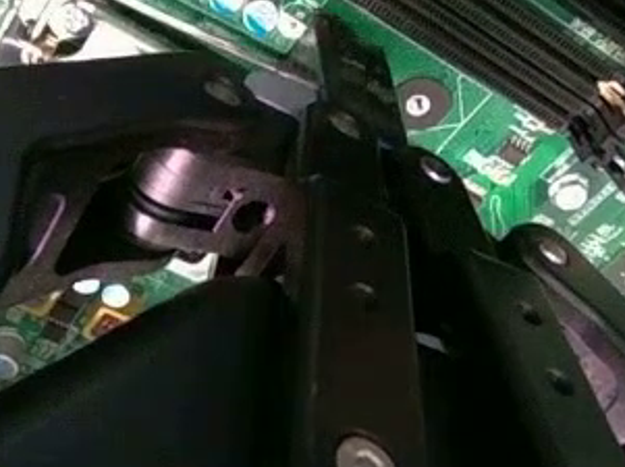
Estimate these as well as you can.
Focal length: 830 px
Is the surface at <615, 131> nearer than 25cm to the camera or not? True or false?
true
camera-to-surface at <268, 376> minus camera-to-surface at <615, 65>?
roughly -7.2cm
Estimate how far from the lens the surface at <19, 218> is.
roughly 7.7cm
